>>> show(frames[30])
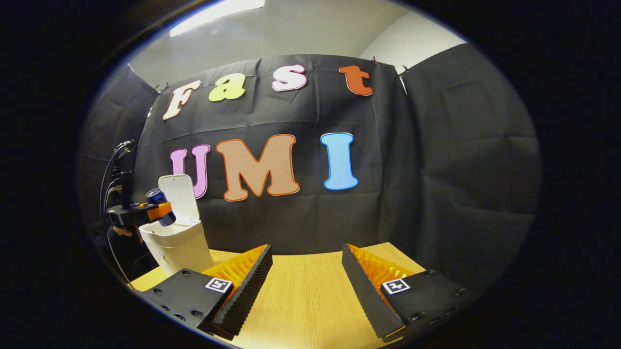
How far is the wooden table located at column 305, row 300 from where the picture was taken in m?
0.376 m

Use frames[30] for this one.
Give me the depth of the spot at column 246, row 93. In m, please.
0.667 m

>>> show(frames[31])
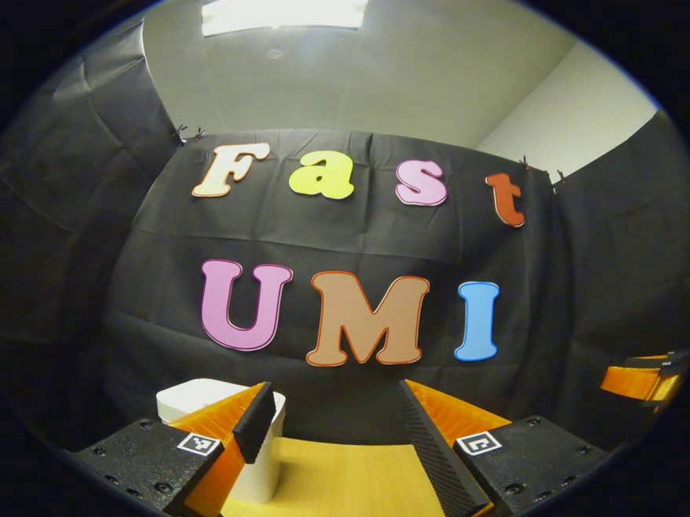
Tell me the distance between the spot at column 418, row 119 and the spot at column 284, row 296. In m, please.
2.018 m

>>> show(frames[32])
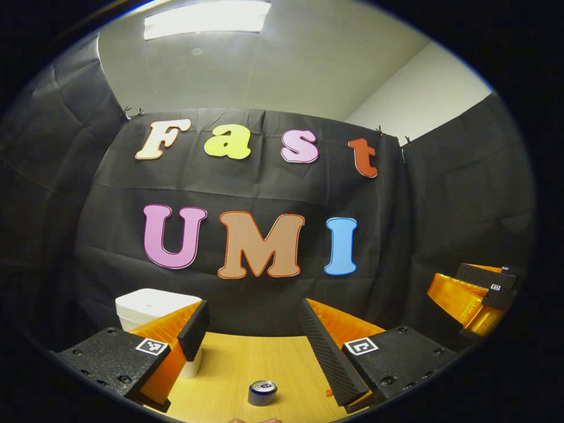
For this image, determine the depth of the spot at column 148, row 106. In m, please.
1.565 m

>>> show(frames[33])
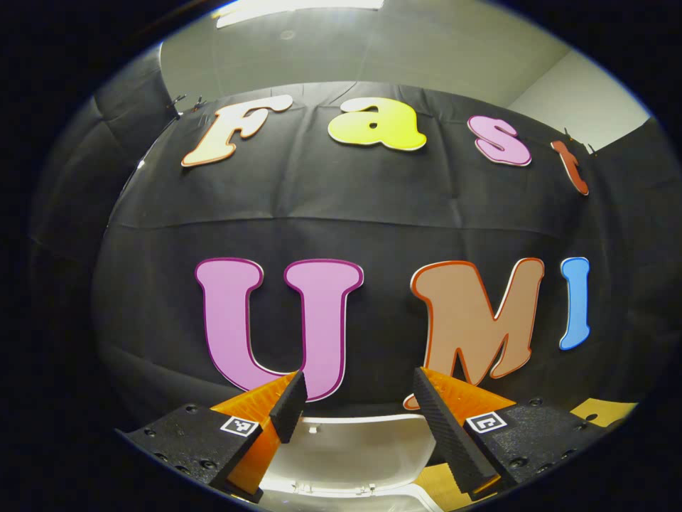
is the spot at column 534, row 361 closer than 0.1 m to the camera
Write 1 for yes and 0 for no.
0

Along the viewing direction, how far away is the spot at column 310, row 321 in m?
0.328 m

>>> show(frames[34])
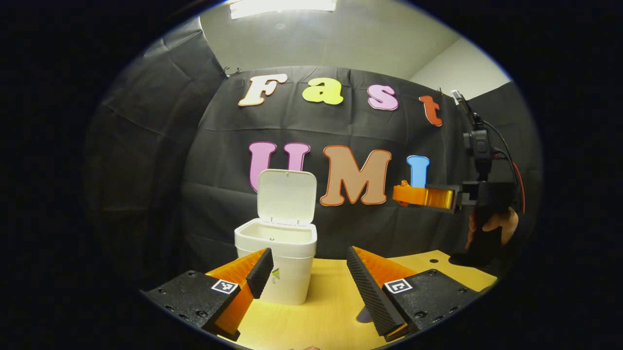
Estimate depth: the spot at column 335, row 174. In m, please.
0.652 m

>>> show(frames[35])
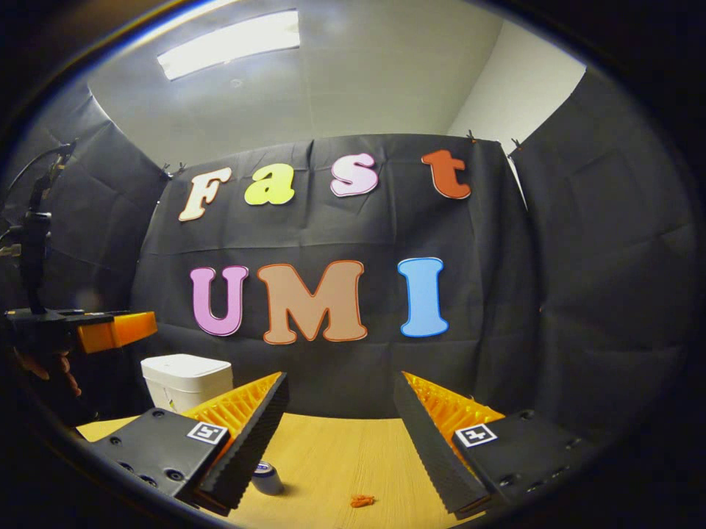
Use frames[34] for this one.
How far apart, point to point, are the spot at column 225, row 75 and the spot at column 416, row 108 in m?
1.304 m

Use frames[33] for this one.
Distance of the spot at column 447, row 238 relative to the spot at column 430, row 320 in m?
0.160 m

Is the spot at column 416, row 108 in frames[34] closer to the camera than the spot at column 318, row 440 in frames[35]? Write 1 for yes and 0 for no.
0

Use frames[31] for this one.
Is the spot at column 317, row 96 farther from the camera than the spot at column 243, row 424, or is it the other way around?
the spot at column 317, row 96

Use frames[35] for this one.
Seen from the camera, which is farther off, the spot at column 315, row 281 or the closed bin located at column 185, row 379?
the spot at column 315, row 281

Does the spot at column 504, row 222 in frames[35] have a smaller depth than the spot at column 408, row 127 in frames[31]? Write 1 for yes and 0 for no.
1

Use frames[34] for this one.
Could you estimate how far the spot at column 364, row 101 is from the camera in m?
0.698 m

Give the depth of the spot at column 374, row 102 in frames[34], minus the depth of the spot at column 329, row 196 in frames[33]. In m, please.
0.308 m

